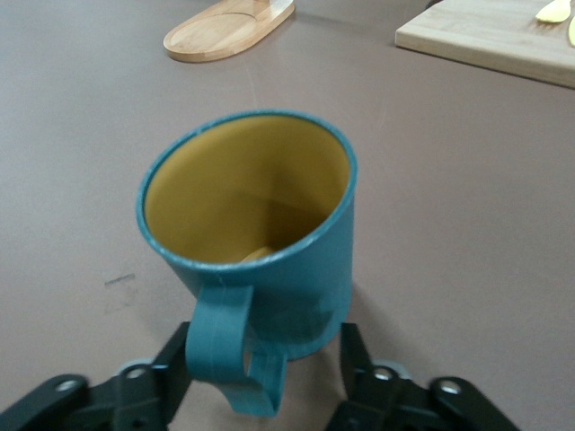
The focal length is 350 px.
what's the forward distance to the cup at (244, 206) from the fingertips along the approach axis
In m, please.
0.036 metres
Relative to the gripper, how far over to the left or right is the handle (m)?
Left: 0.011 metres
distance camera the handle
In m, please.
0.102 metres
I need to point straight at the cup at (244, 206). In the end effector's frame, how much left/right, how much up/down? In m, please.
Left: 0.015 metres, then up: 0.066 metres
